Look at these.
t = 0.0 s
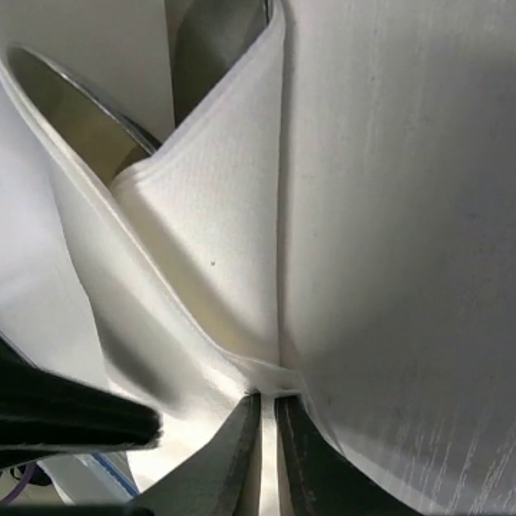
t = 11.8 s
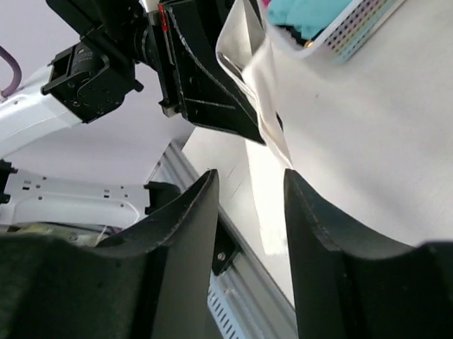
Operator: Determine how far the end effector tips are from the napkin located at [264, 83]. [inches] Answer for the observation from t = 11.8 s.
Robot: About 3.9 inches.
